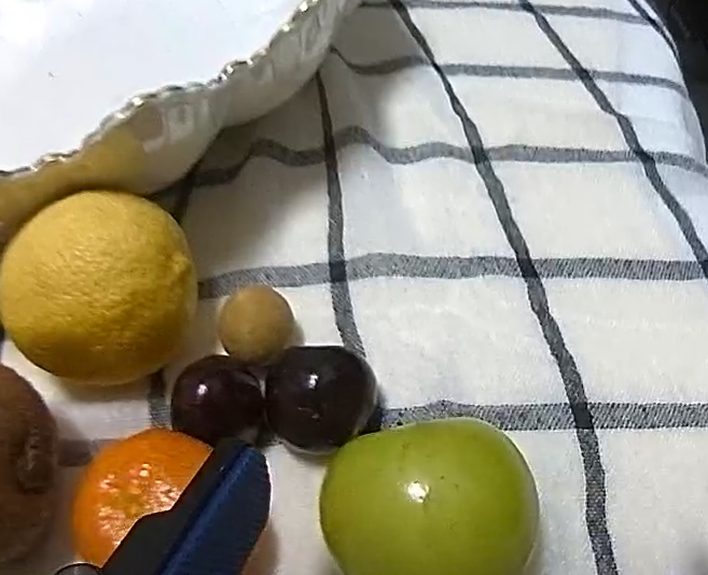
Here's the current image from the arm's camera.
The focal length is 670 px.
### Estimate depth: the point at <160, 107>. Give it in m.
about 0.165 metres

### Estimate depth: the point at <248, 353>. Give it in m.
about 0.184 metres

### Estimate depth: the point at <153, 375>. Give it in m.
about 0.197 metres

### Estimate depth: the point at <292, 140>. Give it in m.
about 0.245 metres

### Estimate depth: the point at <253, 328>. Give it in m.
about 0.184 metres

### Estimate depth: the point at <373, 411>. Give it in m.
about 0.184 metres

